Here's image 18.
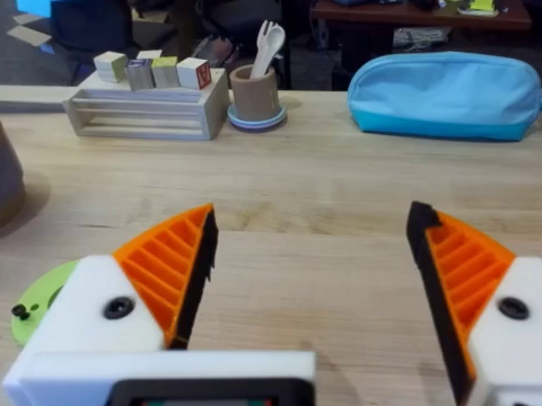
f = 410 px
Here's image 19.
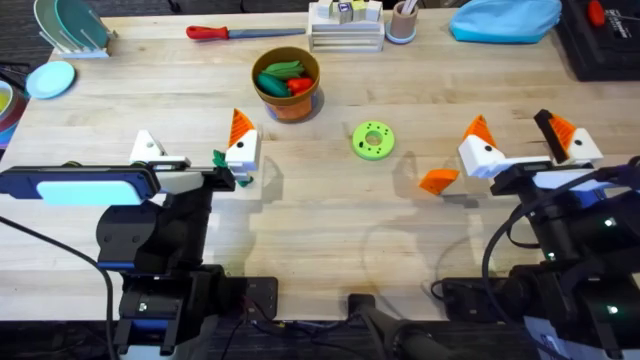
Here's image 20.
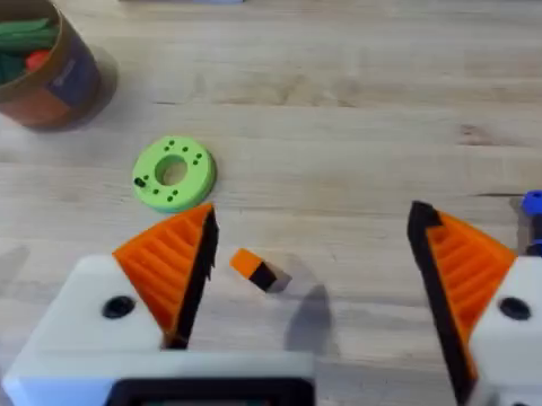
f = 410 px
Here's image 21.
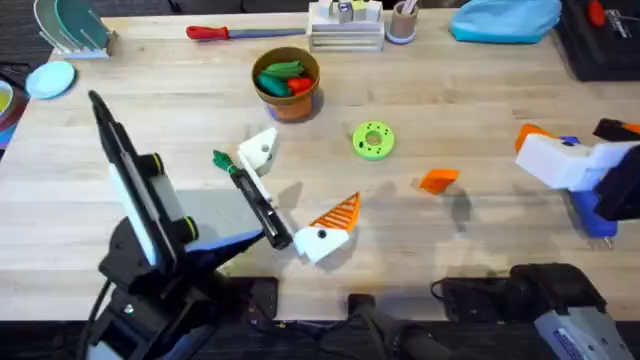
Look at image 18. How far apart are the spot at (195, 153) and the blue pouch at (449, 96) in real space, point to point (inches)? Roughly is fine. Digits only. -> 13
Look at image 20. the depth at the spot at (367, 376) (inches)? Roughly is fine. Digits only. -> 15
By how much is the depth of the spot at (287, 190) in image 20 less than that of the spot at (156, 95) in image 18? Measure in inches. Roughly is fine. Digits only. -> 4
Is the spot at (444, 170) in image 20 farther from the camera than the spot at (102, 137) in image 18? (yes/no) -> no
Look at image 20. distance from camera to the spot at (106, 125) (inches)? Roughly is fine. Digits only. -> 21
